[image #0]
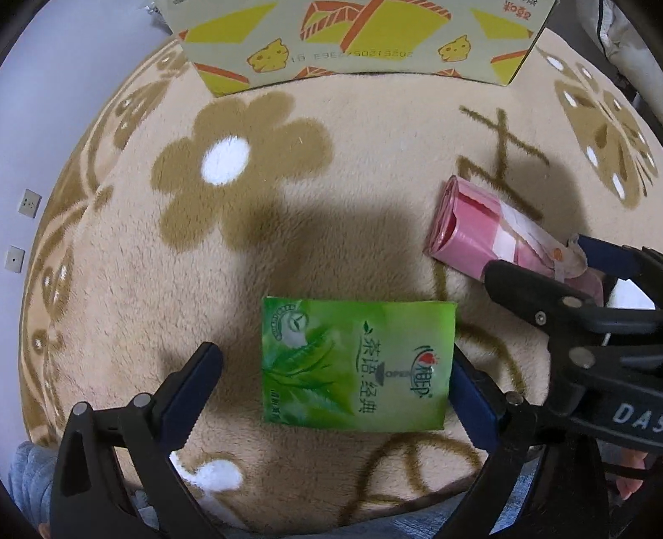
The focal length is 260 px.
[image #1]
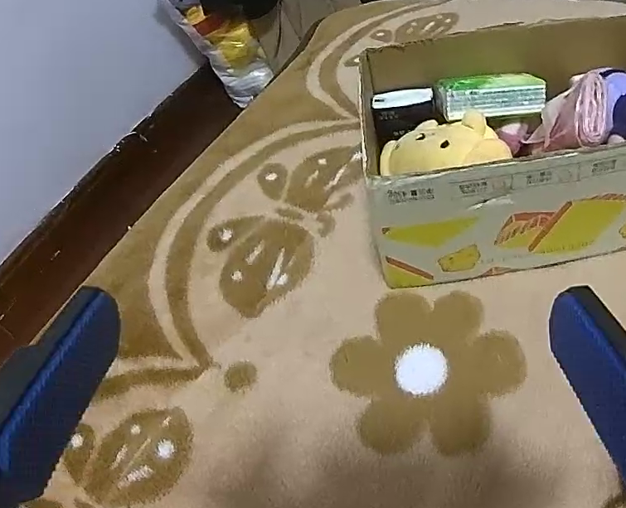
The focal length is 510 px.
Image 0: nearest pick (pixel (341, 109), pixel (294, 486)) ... Pixel (294, 486).
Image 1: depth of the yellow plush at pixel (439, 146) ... 31.2 cm.
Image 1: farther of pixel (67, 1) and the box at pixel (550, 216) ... Pixel (67, 1).
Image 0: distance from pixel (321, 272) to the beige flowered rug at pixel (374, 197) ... 4.7 cm.
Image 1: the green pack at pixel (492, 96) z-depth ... 32.6 cm.
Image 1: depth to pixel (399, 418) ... 29.3 cm.
